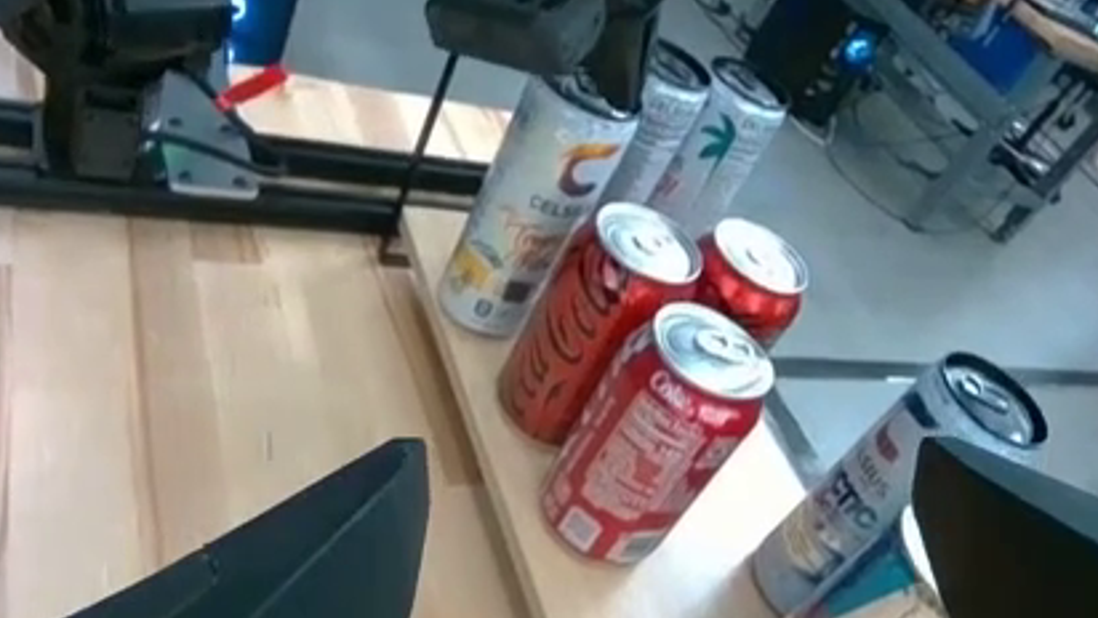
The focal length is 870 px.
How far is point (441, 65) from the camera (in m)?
2.573
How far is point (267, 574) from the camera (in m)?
0.070
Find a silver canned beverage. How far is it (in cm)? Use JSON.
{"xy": [968, 403], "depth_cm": 36.2}
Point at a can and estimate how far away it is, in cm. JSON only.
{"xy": [688, 379], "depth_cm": 34.5}
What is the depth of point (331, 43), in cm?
239.1
